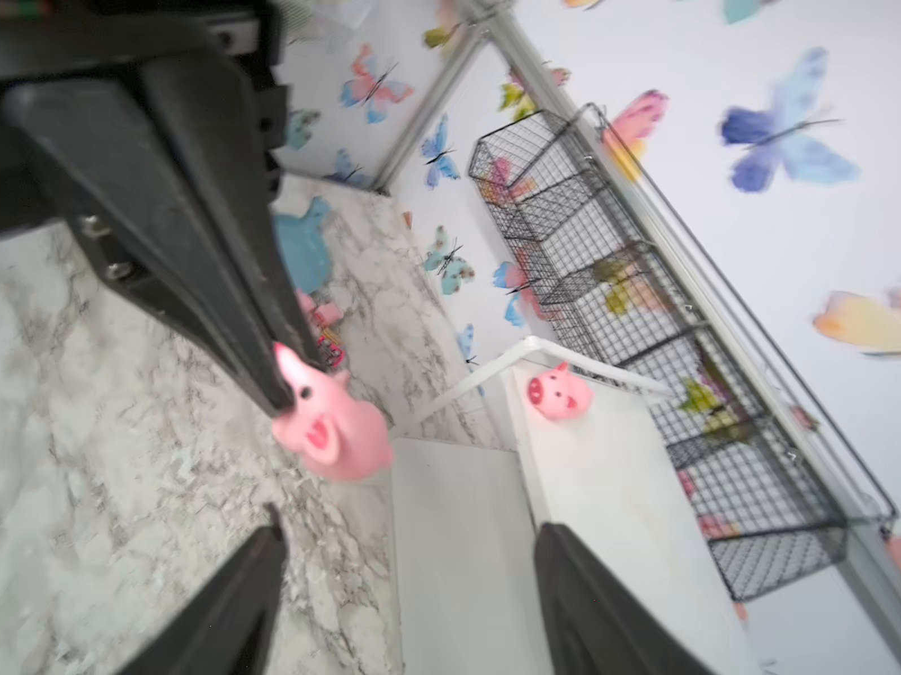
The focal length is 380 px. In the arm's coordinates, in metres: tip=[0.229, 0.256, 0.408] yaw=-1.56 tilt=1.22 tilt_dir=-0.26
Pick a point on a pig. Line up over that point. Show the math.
Pig: pixel (560, 395)
Where the gripper would land: (152, 623)
Offset right in the picture ≈ 0.156 m
Offset up in the picture ≈ 0.110 m
Picture right, in the arm's axes = (cos(yaw), sin(yaw)) = (cos(-1.56), sin(-1.56)) = (0.011, -1.000)
Picture up, in the arm's axes = (-sin(yaw), cos(yaw)) = (1.000, 0.011)
Move = offset right × picture right + offset up × picture up = 0.156 × (0.011, -1.000) + 0.110 × (1.000, 0.011) = (0.112, -0.155) m
New position = tip + move = (0.229, 0.256) + (0.112, -0.155) = (0.341, 0.101) m
Distance to move = √(0.112² + (-0.155)²) = 0.191 m
Lined up already (within 0.02 m)? 0.191 ≥ 0.02, so no
